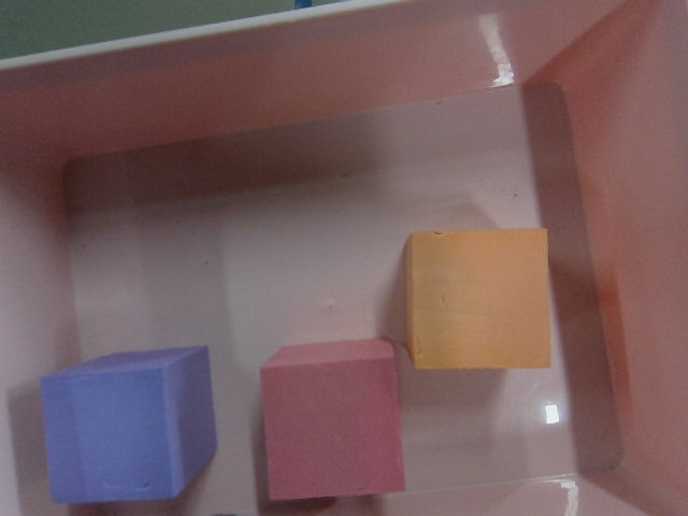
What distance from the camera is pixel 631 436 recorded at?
0.875 feet

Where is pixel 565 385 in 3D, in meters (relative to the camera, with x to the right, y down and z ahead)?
(0.124, 0.072, 0.279)

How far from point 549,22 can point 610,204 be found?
3.88 inches

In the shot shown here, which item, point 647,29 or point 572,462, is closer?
point 647,29

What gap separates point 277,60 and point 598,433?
25.9cm

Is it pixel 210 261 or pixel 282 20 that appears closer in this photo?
pixel 282 20

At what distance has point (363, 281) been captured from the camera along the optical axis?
0.945 feet

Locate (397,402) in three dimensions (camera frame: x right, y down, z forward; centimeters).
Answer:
(2.3, 6.6, 22.5)

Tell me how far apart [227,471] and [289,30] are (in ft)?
0.78

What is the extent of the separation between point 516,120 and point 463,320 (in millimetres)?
132

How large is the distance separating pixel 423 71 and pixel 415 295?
0.12 m

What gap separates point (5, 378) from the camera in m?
0.24

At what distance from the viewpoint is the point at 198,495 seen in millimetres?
289

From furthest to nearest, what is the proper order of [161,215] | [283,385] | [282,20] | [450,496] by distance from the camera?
[161,215] > [450,496] > [283,385] > [282,20]

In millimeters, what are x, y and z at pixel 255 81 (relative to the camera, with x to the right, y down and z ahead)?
(-43, -85, 240)

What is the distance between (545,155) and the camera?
0.28 metres

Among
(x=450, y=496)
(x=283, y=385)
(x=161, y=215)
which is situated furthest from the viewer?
(x=161, y=215)

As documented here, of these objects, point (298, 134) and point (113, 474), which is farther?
point (298, 134)

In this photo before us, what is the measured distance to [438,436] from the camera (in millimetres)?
282

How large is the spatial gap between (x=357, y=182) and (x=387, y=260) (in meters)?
0.05

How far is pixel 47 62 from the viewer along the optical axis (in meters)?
0.20

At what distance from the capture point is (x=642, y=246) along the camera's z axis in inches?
9.30

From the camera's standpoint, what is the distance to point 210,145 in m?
0.30
